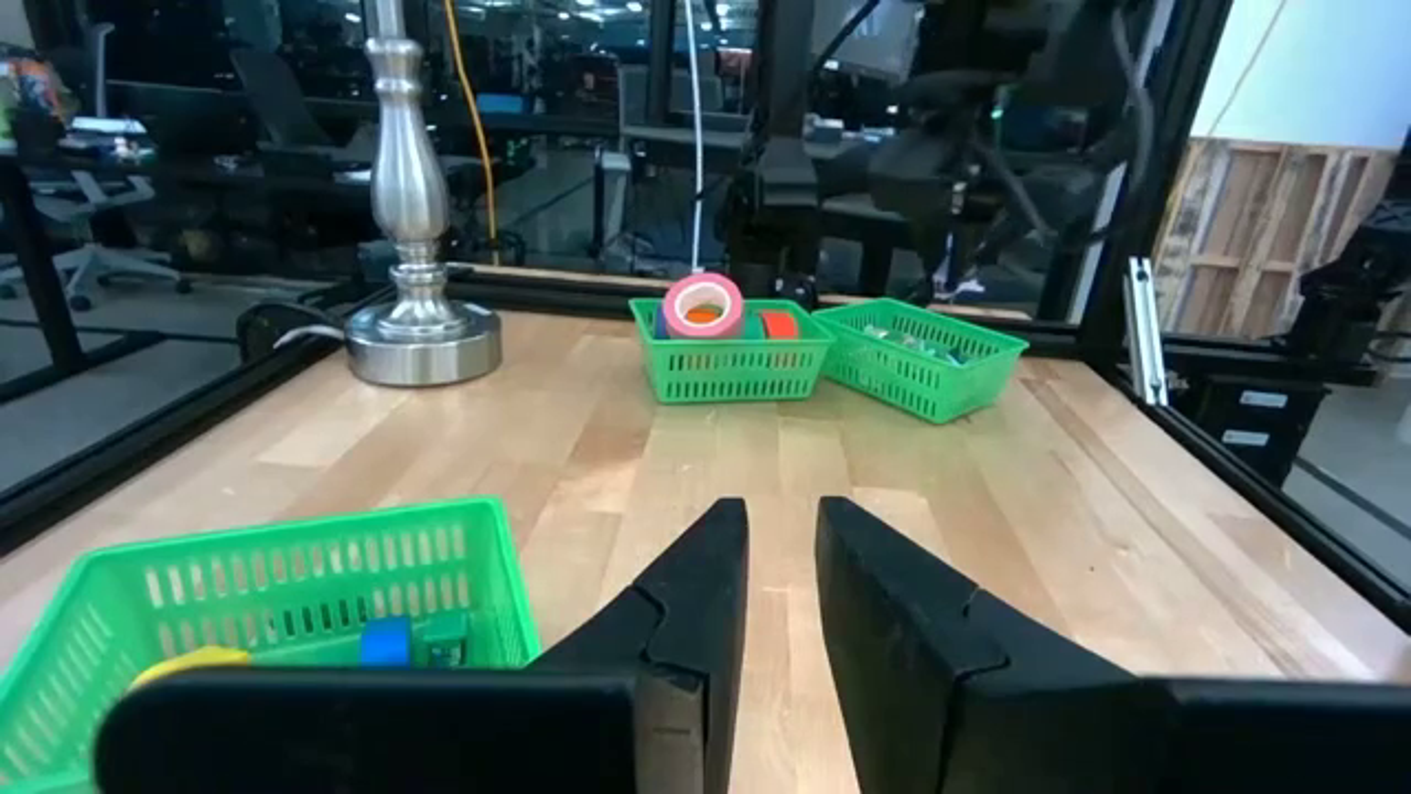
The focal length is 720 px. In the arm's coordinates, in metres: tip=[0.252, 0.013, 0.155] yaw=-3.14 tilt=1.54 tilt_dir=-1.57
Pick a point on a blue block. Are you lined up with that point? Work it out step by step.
Blue block: at (389, 629)
Where the gripper would land if lowered straight down: below the picture
Gap right in the picture ≈ -0.131 m
Gap up in the picture ≈ 0.140 m
Picture right, in the arm's axes = (cos(yaw), sin(yaw)) = (cos(-3.14), sin(-3.14)) = (-1.000, -0.002)
Picture up, in the arm's axes = (-sin(yaw), cos(yaw)) = (0.002, -1.000)
Move = gap right × picture right + gap up × picture up = -0.131 × (-1.000, -0.002) + 0.140 × (0.002, -1.000) = (0.131, -0.140) m
Target = tip + move = (0.252, 0.013) + (0.131, -0.140) = (0.383, -0.127) m
Distance to move = √(0.131² + (-0.140)²) = 0.192 m
Lined up (within 0.02 m)? 0.192 ≥ 0.02, so no
